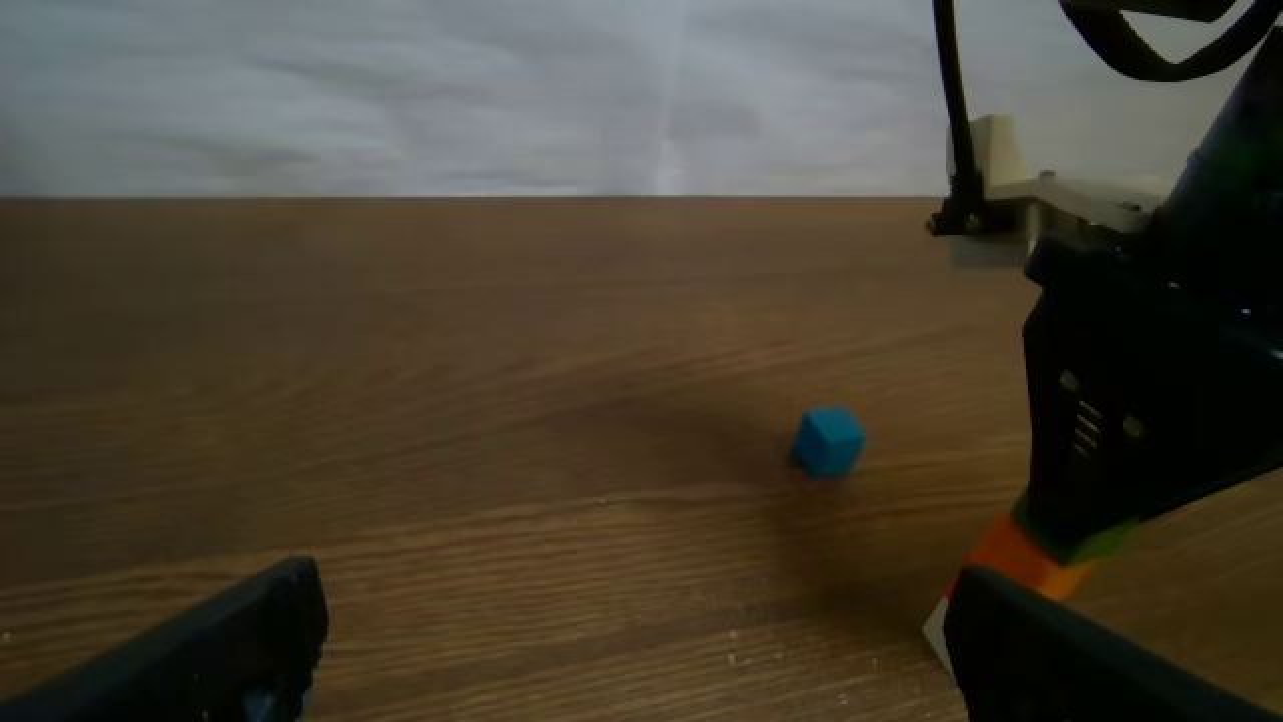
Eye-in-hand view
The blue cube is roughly 37 mm across.
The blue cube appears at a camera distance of 354 mm.
